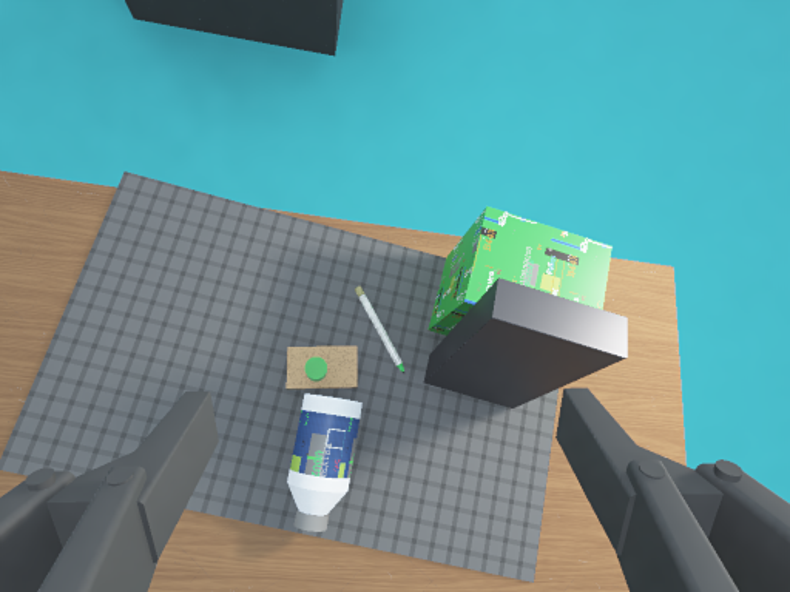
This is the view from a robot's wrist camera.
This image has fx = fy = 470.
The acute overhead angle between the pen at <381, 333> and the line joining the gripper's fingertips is 61°.
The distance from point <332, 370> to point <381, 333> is 6.5 centimetres.
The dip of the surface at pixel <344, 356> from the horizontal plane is 0°.
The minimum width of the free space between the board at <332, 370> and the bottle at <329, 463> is 0.7 centimetres.
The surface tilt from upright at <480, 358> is 10°.
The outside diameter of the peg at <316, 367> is 2.1 centimetres.
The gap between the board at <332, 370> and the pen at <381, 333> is 2.8 centimetres.
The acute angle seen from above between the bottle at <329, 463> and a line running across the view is 81°.
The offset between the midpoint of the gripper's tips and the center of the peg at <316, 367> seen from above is 4.9 centimetres.
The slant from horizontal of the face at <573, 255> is 0°.
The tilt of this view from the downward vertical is 16°.
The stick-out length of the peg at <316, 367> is 3.6 centimetres.
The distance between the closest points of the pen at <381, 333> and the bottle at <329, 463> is 5.7 centimetres.
